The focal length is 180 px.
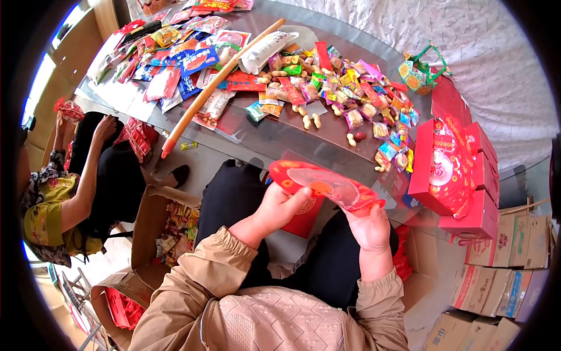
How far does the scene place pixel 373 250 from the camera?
1.017 ft

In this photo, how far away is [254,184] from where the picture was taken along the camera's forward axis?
0.380m

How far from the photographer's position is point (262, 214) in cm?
32.1

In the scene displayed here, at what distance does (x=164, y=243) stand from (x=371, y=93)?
1035 mm

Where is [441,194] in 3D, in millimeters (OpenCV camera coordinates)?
(458, 49, 405)

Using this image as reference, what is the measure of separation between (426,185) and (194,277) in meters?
0.590

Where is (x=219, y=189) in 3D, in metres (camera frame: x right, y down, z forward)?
(-0.146, 0.022, 0.352)

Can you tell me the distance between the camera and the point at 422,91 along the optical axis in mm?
560

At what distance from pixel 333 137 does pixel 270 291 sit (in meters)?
0.398

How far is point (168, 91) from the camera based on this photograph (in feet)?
1.246

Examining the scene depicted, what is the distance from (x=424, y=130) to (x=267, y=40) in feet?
1.883

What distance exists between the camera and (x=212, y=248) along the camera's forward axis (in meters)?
0.291

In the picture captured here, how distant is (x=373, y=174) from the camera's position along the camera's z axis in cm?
97.4

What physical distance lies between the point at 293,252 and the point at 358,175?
55.0 centimetres

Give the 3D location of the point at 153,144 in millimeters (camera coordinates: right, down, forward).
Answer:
(-722, -179, 738)

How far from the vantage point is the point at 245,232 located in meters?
0.317

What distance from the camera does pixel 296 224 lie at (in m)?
0.604

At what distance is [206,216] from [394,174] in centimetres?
107.4
